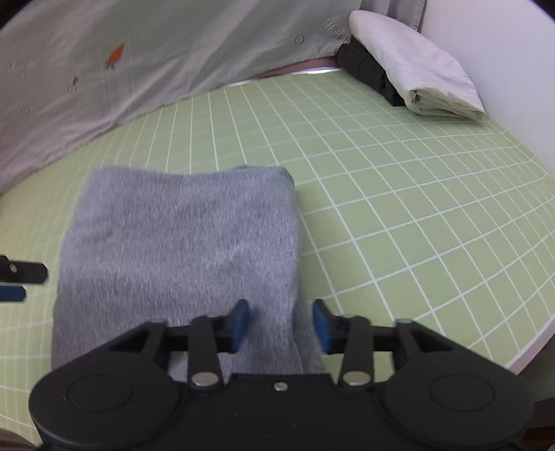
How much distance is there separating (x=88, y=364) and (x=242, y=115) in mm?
454

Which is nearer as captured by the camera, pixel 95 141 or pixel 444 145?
pixel 444 145

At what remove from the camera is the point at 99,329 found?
0.462ft

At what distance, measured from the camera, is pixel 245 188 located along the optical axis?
237mm

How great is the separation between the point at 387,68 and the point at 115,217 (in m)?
0.474

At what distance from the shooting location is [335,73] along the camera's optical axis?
547 millimetres

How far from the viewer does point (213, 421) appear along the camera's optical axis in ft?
0.137

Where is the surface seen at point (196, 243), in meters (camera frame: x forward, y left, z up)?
(0.204, 0.072, -0.004)

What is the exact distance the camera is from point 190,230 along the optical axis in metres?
0.213

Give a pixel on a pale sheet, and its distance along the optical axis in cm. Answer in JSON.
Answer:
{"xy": [138, 62], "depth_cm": 43.0}

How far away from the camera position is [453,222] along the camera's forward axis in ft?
0.809

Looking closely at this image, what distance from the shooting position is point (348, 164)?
0.314m

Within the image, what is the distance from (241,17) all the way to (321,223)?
517 mm

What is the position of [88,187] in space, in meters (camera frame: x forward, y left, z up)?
(0.219, 0.213, 0.056)

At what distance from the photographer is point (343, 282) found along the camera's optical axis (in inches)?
8.62

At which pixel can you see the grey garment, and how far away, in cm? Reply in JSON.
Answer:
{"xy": [180, 243], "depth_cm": 20.4}

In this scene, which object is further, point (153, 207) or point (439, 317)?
point (153, 207)

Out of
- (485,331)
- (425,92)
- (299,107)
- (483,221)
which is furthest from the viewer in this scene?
(299,107)

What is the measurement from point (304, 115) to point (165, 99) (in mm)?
360
